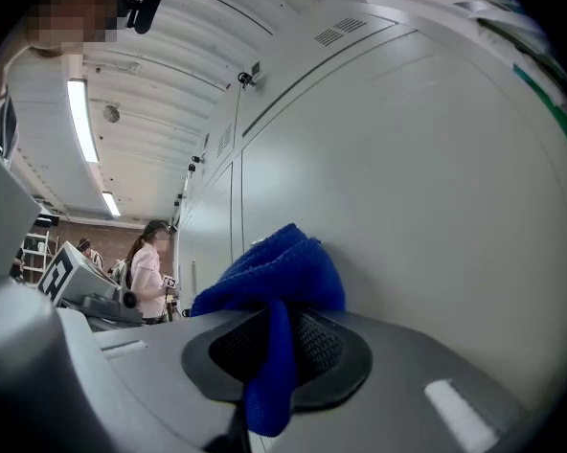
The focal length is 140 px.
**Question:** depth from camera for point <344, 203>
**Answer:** Somewhere near 9.0 cm.

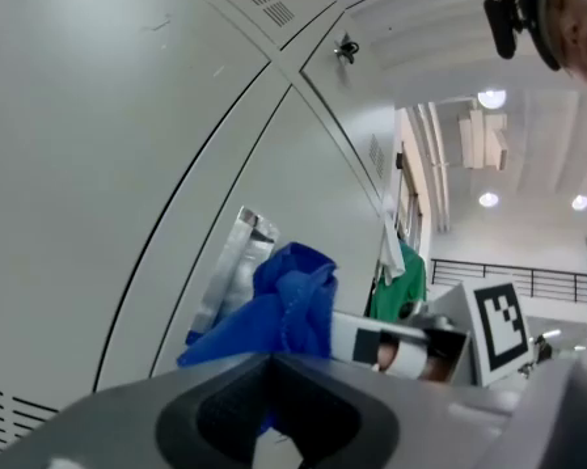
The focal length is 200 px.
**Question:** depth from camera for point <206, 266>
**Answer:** Somewhere near 11.9 cm.

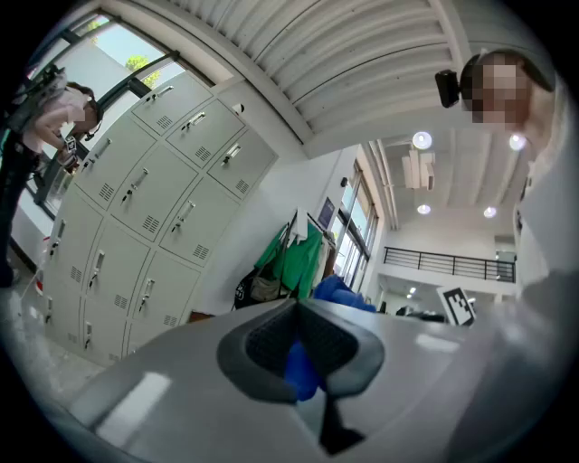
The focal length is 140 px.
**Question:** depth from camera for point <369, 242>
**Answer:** Somewhere near 483.0 cm.

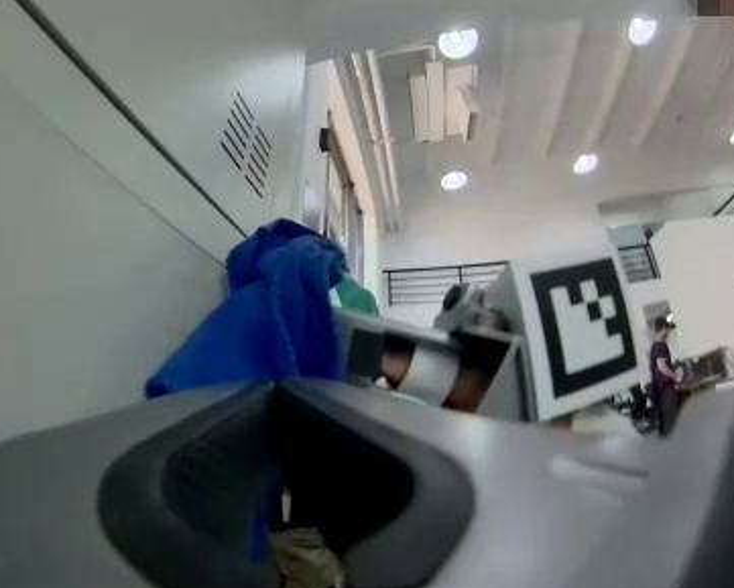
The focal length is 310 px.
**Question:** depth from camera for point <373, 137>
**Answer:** Somewhere near 460.5 cm.

